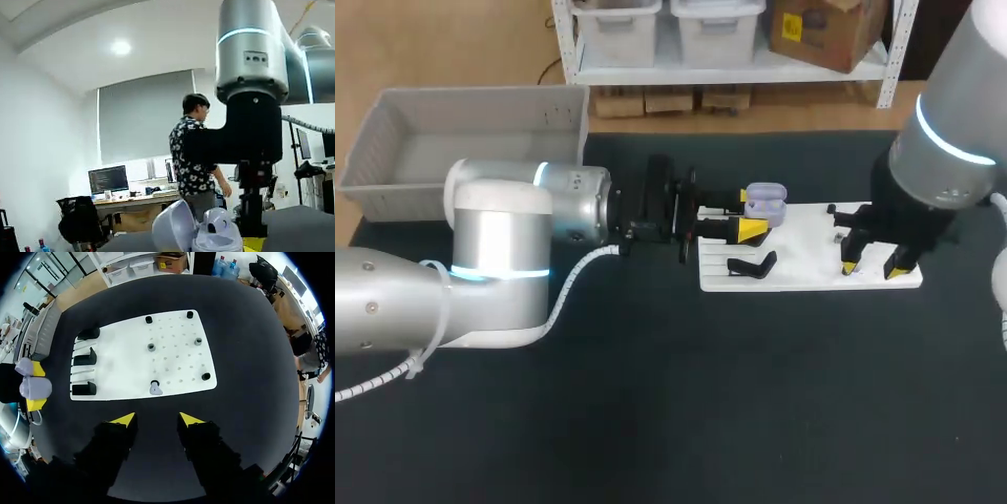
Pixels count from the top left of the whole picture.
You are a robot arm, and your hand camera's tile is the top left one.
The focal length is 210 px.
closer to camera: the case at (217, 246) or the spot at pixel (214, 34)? the case at (217, 246)
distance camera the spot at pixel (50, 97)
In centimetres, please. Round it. 250 centimetres
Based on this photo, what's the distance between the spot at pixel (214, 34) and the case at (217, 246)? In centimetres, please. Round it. 253 centimetres
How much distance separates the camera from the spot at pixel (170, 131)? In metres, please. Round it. 2.96 metres
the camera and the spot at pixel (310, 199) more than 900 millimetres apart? yes
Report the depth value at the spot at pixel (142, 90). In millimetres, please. 3184 millimetres
